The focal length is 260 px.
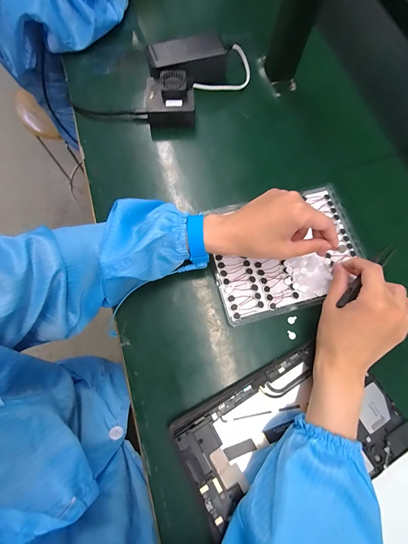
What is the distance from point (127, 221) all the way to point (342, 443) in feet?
1.039

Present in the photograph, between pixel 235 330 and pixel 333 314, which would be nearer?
pixel 333 314

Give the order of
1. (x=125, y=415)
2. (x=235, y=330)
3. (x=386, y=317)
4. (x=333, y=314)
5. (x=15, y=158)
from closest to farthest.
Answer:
(x=386, y=317)
(x=333, y=314)
(x=235, y=330)
(x=125, y=415)
(x=15, y=158)

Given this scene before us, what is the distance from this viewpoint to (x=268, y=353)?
1.082ft

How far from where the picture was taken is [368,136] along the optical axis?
0.419 meters

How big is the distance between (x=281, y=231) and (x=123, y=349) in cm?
23.9

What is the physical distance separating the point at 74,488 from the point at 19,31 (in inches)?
25.67

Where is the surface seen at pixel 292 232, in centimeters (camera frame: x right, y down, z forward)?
(9.5, -4.3, 27.2)

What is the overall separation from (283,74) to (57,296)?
51.4 centimetres

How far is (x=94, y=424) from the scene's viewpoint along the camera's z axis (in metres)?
0.392

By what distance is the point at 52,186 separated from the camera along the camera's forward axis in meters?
1.314

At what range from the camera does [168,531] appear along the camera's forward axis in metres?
0.275

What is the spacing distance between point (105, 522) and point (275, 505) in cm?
17.5

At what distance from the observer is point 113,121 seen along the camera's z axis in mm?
425

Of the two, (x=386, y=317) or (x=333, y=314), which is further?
(x=333, y=314)

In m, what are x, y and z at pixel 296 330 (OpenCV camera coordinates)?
(0.122, 0.078, 0.338)

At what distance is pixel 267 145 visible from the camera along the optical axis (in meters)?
0.414

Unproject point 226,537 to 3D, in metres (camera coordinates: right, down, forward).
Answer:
(0.023, 0.262, 0.258)

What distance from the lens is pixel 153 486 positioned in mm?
286

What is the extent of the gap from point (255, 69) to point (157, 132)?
23.0 cm

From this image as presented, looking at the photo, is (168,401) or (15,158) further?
(15,158)

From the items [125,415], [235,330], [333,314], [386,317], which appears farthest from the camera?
[125,415]

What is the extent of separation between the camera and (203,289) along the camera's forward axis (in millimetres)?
345
